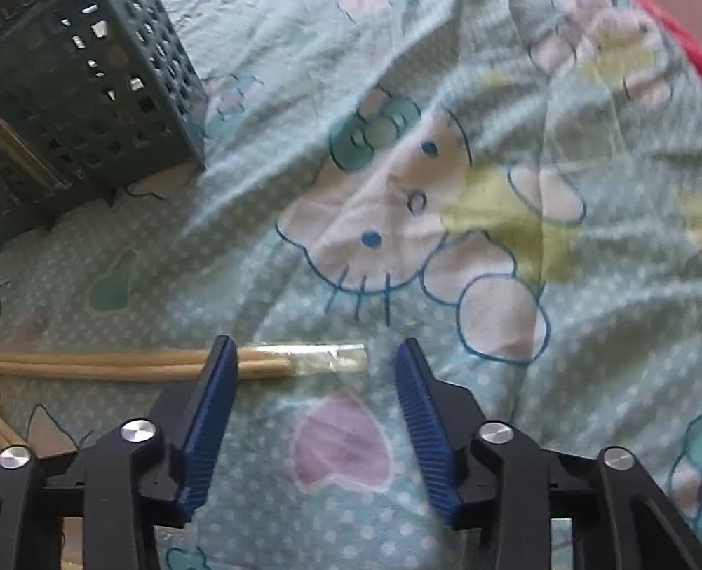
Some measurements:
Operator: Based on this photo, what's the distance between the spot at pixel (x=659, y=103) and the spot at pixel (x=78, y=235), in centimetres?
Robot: 29.8 cm
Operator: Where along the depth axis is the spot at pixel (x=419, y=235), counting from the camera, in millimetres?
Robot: 149 mm
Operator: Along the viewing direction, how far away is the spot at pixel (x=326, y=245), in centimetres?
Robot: 15.5 cm
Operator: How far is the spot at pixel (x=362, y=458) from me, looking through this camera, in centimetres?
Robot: 11.4 cm
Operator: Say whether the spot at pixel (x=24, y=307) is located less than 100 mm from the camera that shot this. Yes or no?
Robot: no
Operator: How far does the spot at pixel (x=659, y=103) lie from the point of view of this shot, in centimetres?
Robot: 15.0 cm
